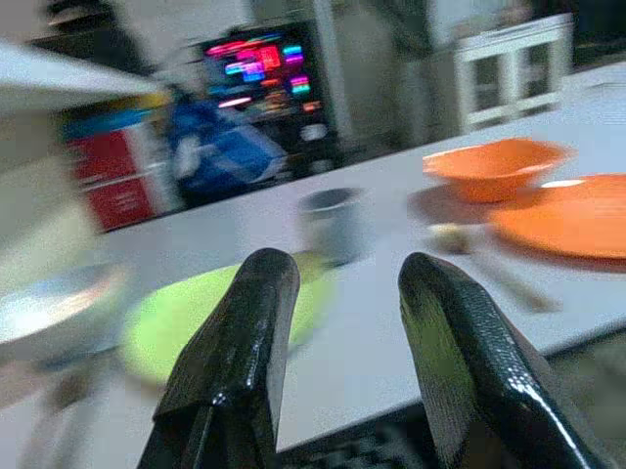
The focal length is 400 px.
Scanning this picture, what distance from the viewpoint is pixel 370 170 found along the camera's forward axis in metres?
0.862

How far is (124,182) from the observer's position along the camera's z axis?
880mm

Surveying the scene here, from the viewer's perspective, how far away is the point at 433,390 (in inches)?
3.20

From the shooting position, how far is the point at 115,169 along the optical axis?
0.868m

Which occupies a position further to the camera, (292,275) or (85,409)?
(85,409)

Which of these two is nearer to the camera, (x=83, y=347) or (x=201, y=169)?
(x=83, y=347)

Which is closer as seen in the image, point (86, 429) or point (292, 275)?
point (292, 275)

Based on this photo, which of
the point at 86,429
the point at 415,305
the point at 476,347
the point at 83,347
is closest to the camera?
the point at 476,347

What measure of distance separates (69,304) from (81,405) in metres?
0.163

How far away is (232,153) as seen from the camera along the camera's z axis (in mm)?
971

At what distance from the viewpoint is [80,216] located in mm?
840

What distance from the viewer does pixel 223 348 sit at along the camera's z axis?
0.063 meters

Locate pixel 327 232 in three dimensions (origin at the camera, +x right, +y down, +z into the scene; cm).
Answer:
(1.3, -0.2, 46.7)

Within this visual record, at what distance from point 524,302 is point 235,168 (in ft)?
2.496

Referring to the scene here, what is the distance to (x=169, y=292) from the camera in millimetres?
472

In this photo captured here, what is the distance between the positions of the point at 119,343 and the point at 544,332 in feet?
1.324

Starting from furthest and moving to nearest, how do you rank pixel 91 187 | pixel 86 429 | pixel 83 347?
pixel 91 187
pixel 83 347
pixel 86 429

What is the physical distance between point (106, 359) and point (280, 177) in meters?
0.705

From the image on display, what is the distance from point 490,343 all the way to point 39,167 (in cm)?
91.7

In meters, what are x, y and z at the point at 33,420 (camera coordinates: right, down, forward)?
(-0.242, 0.161, 0.336)

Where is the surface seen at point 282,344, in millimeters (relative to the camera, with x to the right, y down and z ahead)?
(-7, 22, 78)

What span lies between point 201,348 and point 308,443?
23.4 cm

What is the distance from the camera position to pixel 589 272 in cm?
37.3
